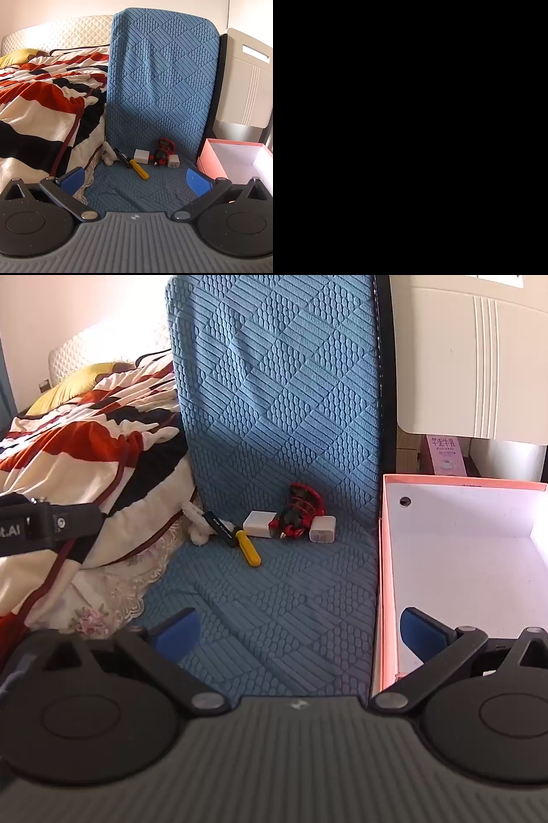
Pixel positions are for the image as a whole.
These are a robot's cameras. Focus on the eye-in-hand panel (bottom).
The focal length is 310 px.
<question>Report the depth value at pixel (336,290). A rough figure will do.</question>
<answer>334 mm</answer>
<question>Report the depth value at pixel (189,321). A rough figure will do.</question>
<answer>425 mm</answer>
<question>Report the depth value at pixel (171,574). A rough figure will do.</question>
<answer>532 mm</answer>
